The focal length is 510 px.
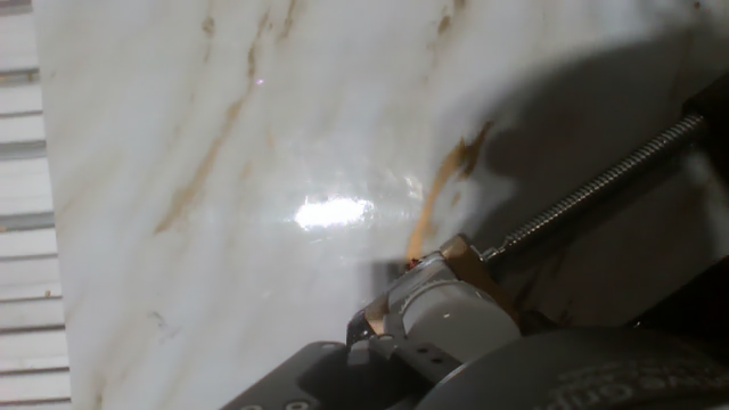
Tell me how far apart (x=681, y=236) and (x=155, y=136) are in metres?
0.32

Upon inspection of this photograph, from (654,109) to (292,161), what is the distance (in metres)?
0.22

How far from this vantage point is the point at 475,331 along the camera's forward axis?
18.5cm

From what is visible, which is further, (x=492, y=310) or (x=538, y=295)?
(x=538, y=295)

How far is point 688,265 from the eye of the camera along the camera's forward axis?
0.999 ft

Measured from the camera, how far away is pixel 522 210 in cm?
30.8

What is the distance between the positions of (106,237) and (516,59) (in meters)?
0.27

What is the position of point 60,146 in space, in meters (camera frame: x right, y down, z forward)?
(-0.191, -0.037, 0.318)

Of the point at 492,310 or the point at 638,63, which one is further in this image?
the point at 638,63

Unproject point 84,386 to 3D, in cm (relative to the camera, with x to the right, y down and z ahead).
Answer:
(-17.8, 11.2, 32.1)

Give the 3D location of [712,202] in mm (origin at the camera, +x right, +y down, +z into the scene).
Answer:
(199, -3, 303)

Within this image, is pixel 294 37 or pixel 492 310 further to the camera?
pixel 294 37

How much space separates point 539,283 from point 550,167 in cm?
6.9

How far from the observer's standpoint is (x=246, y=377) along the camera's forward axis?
31.6 centimetres

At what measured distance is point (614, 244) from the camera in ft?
1.00

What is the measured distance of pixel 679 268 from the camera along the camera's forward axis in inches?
12.00

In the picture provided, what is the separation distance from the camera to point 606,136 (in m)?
0.30

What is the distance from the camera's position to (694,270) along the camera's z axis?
305mm

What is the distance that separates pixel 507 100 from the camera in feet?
1.00

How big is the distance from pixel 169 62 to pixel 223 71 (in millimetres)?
34

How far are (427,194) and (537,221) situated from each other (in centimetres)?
6.5
